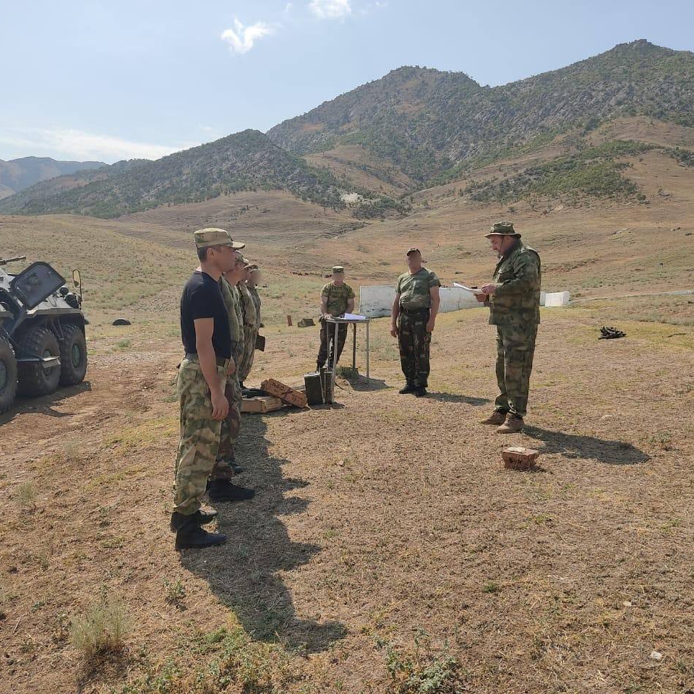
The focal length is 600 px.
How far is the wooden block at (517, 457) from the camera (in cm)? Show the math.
Opposite edges: (500, 454), (538, 457)
Physical size ≈ 32.1 cm
Size in pixels = √((538 − 500)² + (457 − 454)²) = 38 px
Depth = focal length × physical size / size in pixels = 600 × 32.1 / 38 = 506.8 cm
